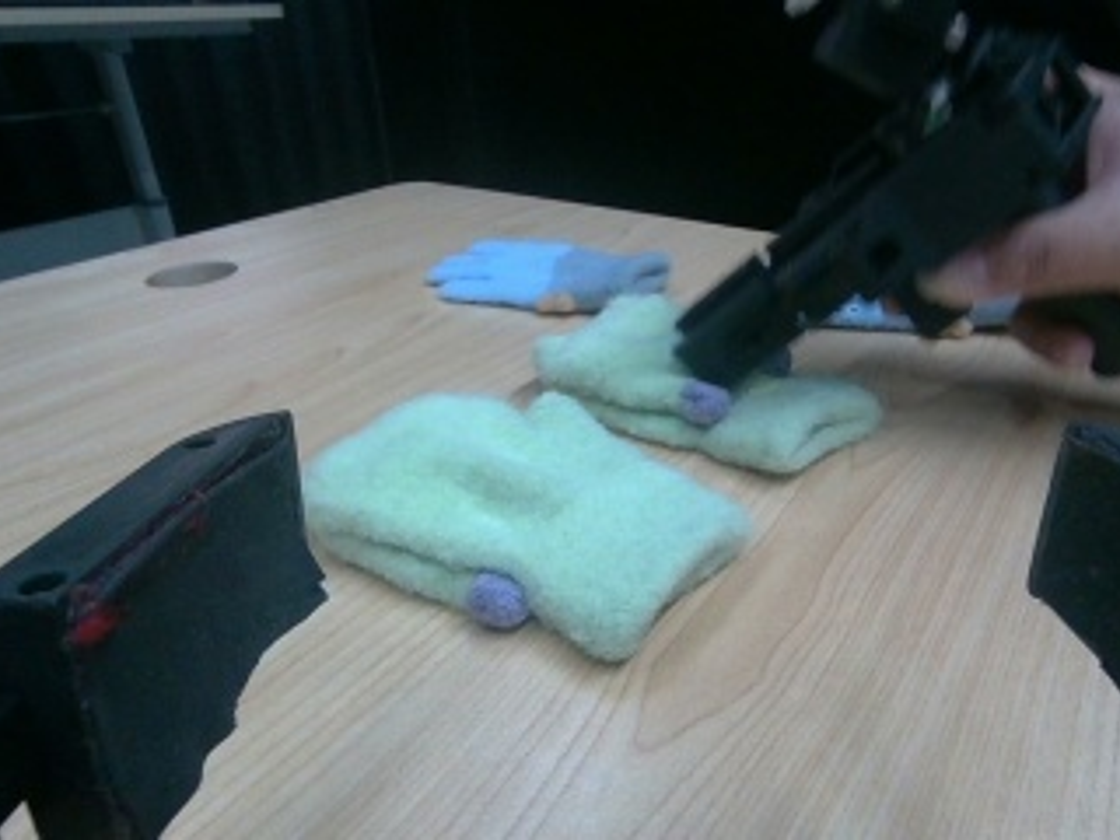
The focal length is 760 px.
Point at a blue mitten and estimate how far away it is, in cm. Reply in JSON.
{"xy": [554, 278], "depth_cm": 38.5}
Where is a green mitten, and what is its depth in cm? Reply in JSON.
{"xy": [488, 502], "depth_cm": 20.5}
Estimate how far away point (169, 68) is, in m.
1.765
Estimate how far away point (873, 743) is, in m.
0.156
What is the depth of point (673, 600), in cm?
19.3
